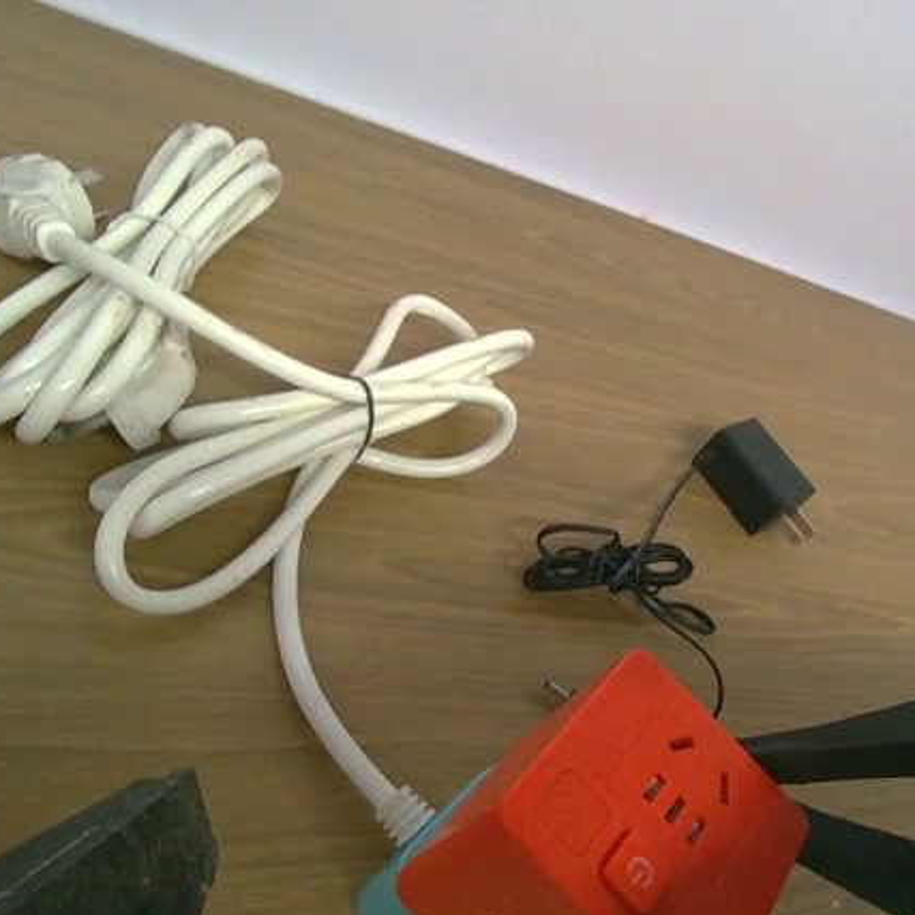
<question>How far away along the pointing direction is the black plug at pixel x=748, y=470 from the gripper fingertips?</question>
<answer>11.6 inches along the approach axis.</answer>
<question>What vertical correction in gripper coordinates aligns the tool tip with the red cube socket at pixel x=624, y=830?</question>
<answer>Shift 2.2 inches down.</answer>
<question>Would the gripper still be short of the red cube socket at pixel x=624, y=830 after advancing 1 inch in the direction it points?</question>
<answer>yes</answer>
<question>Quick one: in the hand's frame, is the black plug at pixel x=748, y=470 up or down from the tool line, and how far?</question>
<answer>It's 2.9 inches down in the gripper's frame.</answer>
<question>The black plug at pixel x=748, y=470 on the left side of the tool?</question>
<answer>no</answer>
